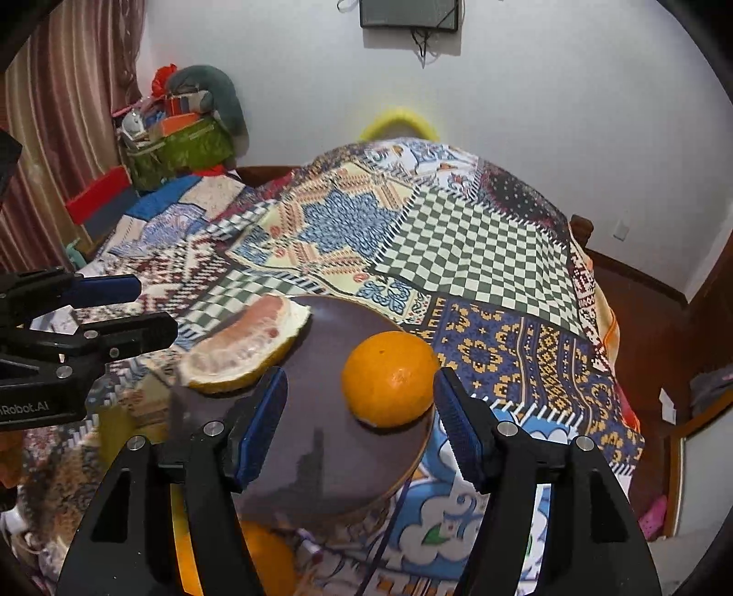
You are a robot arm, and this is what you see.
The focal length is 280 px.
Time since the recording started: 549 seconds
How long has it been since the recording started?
549 seconds
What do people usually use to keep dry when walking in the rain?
An umbrella or a raincoat
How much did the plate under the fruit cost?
I can't tell the plate's price from the photo.
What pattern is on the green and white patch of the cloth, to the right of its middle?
A checkerboard pattern
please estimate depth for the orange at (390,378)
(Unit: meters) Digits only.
0.16
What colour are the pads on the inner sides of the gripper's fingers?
The pads are dark blue.
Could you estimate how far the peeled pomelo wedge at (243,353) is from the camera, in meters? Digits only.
0.20
